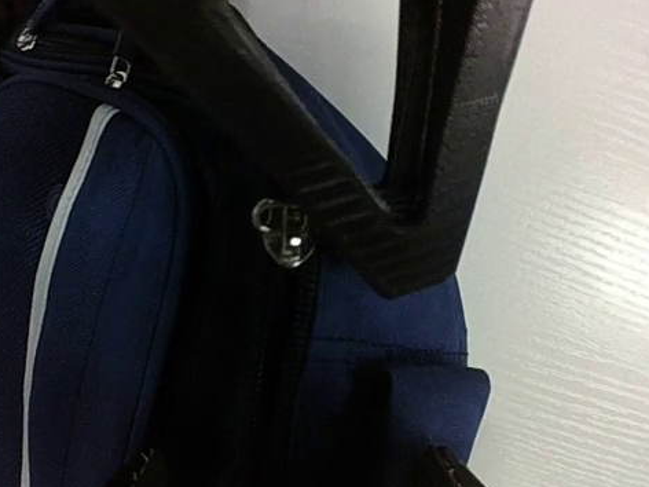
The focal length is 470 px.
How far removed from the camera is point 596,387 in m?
0.138

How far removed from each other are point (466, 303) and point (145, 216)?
11.2cm

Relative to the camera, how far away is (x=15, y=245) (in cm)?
16.5

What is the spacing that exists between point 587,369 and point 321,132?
0.130m

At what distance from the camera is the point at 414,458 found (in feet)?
0.349

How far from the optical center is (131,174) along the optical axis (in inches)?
5.81

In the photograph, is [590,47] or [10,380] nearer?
[590,47]

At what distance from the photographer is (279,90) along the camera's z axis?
62mm

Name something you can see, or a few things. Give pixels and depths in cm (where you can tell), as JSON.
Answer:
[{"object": "tabletop", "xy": [612, 253], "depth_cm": 13.8}, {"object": "zip puller", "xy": [282, 230]}]

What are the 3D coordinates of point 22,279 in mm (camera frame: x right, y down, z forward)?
(-121, 15, 161)

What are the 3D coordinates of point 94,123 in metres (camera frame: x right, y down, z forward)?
(-0.086, -0.045, 0.157)

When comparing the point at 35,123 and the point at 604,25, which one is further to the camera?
the point at 35,123

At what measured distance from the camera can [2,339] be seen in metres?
0.165

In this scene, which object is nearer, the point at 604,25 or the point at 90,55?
the point at 604,25

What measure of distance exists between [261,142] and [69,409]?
143 mm

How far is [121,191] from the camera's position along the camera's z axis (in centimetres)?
14.7

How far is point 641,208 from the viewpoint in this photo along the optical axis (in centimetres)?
13.5
